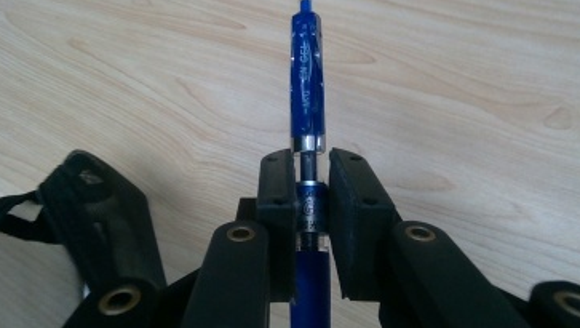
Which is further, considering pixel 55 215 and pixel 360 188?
pixel 55 215

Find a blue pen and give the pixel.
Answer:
[309, 93]

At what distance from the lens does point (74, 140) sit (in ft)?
0.785

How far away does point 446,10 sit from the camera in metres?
0.231

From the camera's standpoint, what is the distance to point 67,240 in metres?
0.127

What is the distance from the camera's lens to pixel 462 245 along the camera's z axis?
0.572 feet

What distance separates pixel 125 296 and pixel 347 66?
19.9 cm

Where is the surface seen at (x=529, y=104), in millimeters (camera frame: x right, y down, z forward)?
(133, -33, 197)

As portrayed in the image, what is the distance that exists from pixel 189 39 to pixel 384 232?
0.769 ft

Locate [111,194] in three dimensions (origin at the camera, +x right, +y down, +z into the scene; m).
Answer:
(-0.082, 0.014, 0.155)

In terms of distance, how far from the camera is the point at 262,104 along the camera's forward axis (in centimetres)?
22.5

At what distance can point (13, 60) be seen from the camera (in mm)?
284

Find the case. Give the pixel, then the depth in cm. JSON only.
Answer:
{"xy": [95, 213], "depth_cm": 14.2}

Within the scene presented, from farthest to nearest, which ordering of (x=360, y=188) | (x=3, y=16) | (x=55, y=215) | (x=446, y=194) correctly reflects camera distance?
(x=3, y=16) > (x=446, y=194) > (x=55, y=215) > (x=360, y=188)

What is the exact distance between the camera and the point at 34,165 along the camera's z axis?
237mm

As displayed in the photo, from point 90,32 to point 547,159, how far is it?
332 millimetres

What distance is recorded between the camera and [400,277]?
0.215 ft

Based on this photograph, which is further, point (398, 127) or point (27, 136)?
point (27, 136)

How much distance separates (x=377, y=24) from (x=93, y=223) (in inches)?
8.14
